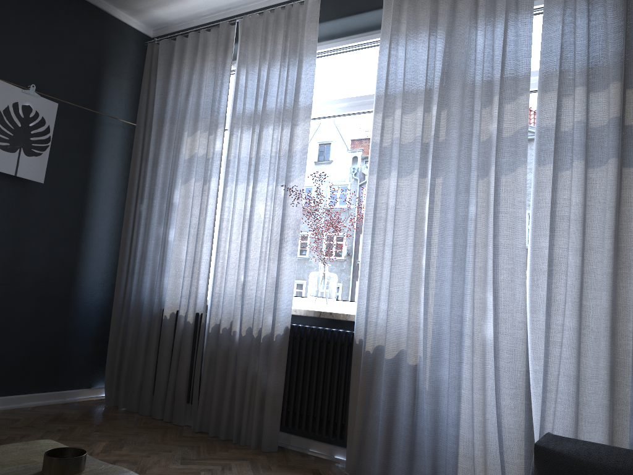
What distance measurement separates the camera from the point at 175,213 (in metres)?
3.94

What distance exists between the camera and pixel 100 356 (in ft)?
13.9

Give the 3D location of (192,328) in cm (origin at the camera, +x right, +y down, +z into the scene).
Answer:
(-82, 54, 365)

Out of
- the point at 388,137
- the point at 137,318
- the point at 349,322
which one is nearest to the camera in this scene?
the point at 388,137

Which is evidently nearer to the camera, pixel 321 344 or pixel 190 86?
pixel 321 344

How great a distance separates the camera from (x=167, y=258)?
12.9 feet

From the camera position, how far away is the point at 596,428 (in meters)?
2.31

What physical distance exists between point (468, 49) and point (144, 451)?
273cm

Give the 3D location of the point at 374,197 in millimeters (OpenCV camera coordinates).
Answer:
(320, -269, 3030)

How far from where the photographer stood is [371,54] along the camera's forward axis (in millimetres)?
3638

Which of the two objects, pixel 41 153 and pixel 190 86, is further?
pixel 190 86

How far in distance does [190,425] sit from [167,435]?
0.96 feet

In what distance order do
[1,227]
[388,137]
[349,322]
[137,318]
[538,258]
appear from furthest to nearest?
[137,318]
[1,227]
[349,322]
[388,137]
[538,258]

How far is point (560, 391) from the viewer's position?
2.41 metres

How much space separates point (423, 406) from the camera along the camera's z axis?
2.67 metres

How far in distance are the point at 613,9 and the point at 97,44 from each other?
3467 mm

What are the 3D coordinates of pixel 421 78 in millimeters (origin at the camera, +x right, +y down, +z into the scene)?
(571, -915, 2985)

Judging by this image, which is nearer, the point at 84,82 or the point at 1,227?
the point at 1,227

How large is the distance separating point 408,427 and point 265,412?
90 cm

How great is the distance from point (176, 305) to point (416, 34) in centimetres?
232

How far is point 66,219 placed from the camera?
3.97 metres

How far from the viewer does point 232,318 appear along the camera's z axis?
3476mm

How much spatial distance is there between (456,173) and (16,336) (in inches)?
120
